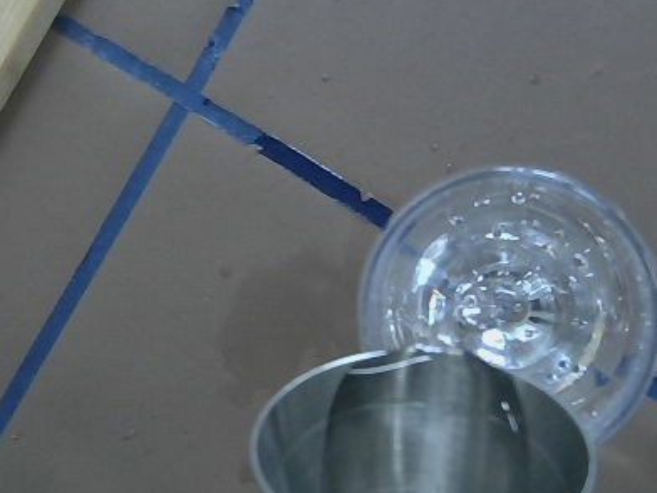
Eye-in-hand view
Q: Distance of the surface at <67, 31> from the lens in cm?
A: approx. 40.6 cm
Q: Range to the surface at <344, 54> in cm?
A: approx. 37.4 cm
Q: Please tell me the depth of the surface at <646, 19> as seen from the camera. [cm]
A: approx. 34.6 cm
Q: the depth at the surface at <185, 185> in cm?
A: approx. 38.8 cm
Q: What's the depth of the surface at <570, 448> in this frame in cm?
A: approx. 20.0 cm
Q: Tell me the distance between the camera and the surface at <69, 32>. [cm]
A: approx. 40.6 cm
